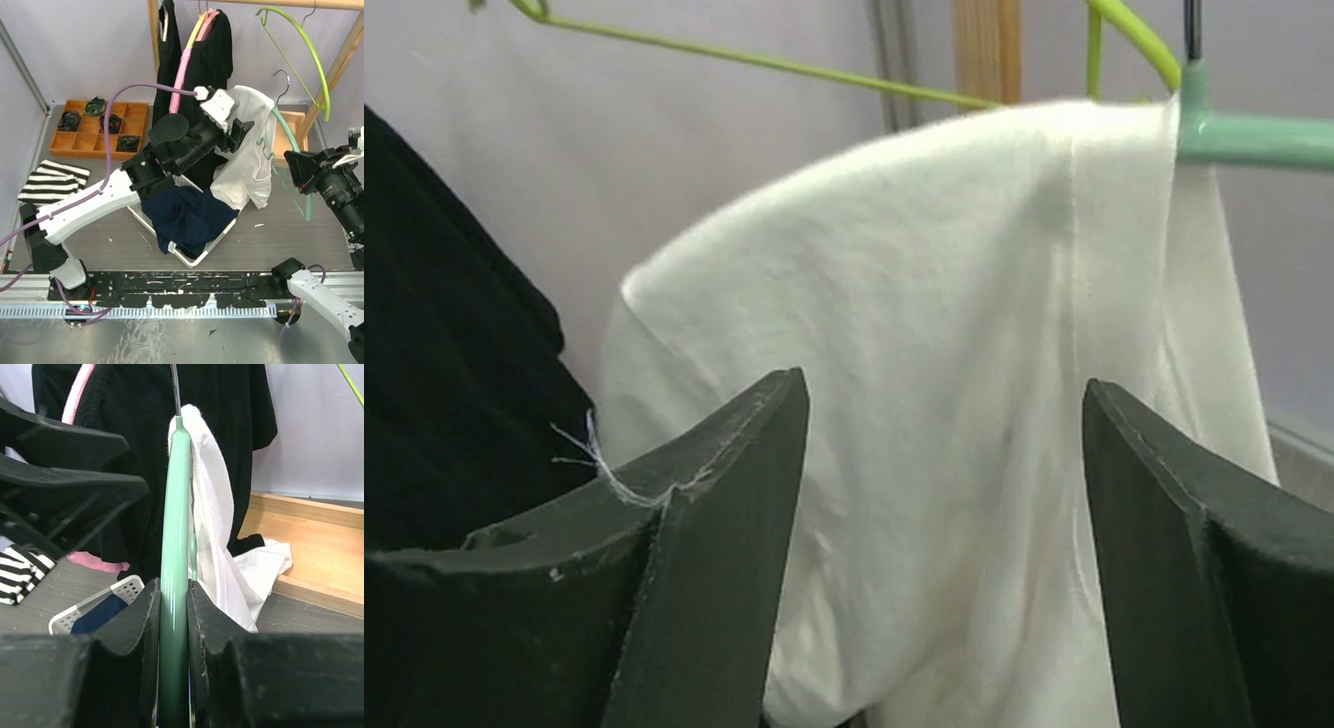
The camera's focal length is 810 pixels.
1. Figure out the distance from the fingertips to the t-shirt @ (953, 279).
~0.037 m
